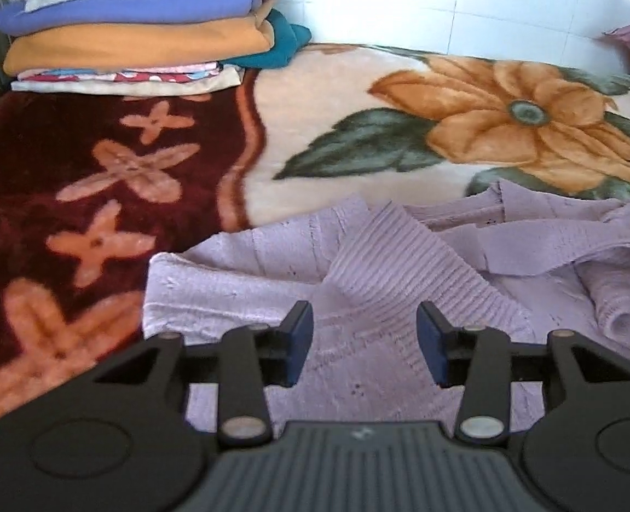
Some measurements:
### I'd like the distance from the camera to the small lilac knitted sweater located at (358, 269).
I'd estimate 28.3cm.

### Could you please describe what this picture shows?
A black gripper is positioned over a crumpled lilac knitted garment lying on a floral blanket, with a stack of folded fabrics at the upper left and white tiles behind.

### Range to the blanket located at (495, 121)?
55.3cm from the camera.

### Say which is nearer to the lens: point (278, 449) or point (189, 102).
Looks like point (278, 449).

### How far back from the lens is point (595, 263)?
Close to 25.8cm.

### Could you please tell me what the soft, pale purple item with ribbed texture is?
It is a knitted garment that looks like a sweater.

